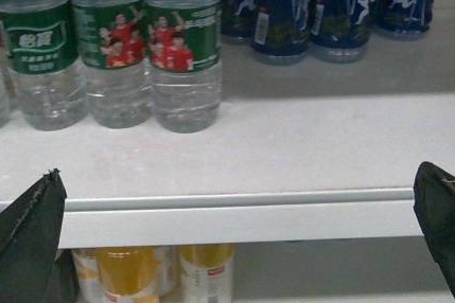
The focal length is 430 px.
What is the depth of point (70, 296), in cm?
53.3
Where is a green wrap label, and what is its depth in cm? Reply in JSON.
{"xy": [38, 39], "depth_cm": 33.9}
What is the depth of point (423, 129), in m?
0.380
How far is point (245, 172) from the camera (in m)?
0.336
